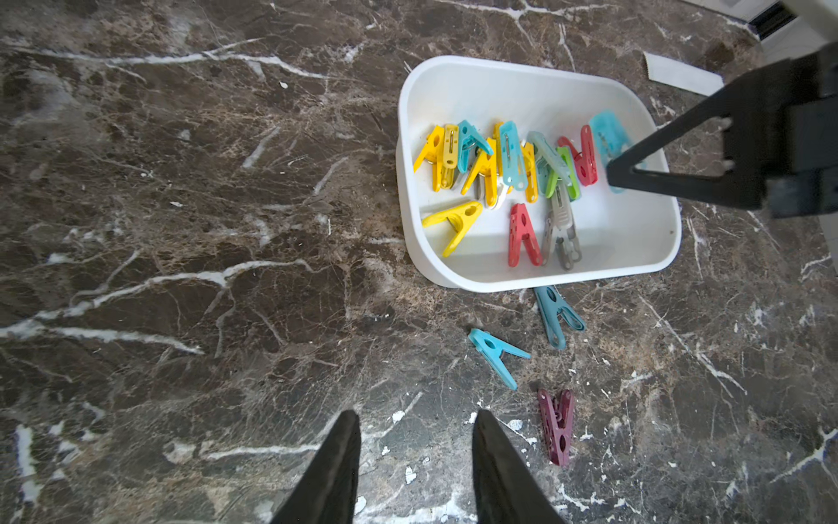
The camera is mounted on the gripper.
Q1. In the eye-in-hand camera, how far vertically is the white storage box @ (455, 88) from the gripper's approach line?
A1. On the wrist cam picture, the white storage box is away from where the fingers aim, vertically, by 9.8 cm up.

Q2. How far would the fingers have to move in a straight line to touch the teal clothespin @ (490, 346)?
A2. The teal clothespin @ (490, 346) lies roughly 16.1 cm from the fingertips.

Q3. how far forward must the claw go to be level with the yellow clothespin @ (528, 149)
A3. Measured along the approach axis, the fingertips are short of the yellow clothespin @ (528, 149) by 23.8 cm.

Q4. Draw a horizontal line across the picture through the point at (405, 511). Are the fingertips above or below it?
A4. The fingertips appear above the point at (405, 511) in the picture.

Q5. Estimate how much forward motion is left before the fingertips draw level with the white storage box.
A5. The forward offset of the white storage box from the gripper's fingertips along the tool axis is 20.7 cm.

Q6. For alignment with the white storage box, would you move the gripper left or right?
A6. With respect to the fingers, the white storage box is located on the right.

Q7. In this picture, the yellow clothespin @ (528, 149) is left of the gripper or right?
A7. Horizontally, the yellow clothespin @ (528, 149) is offset from the gripper to the right.

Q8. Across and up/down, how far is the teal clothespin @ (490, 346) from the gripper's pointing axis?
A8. Aligning the claw with the teal clothespin @ (490, 346) in the gripper's own frame takes 6.3 cm right and 8.0 cm down.

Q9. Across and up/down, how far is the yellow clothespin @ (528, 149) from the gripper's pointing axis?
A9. In the gripper frame, pointing the fingers straight at the yellow clothespin @ (528, 149) calls for a shift of 11.1 cm right and 5.1 cm up.

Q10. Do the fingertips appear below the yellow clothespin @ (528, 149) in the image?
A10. Yes.

